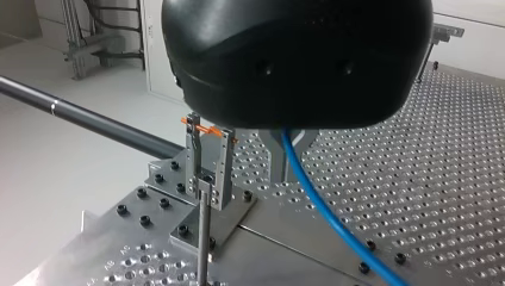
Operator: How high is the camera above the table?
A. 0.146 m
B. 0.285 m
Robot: B. 0.285 m
